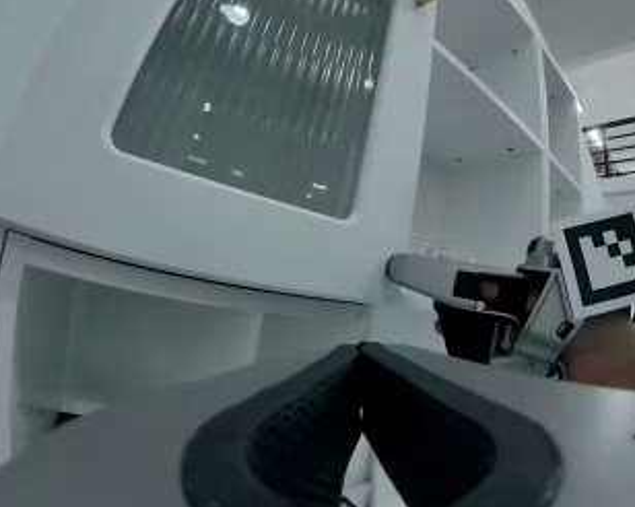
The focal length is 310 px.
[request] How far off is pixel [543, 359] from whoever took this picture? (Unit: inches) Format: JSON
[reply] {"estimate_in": 6.9}
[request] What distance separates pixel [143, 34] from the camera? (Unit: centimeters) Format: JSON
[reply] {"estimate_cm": 15.8}
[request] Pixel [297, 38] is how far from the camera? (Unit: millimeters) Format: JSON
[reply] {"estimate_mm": 216}
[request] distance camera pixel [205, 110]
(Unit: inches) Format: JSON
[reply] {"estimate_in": 7.6}
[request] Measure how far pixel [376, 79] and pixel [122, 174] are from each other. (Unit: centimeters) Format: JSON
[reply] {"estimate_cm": 22.4}
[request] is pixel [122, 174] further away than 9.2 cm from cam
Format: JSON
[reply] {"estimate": true}
